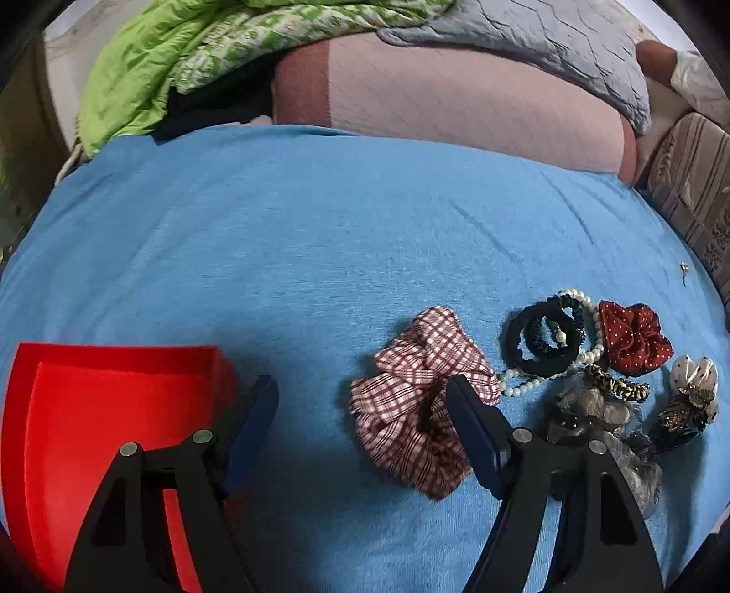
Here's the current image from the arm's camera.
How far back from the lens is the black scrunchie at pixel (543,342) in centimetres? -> Its depth is about 16.4 centimeters.
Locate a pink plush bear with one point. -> I'd need a view that shows the pink plush bear, and this one doesn't.
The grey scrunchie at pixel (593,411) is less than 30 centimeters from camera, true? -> Yes.
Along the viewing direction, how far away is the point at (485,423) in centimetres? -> Around 7.7 centimeters.
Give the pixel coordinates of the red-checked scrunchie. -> (415,397)
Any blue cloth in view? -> Yes.
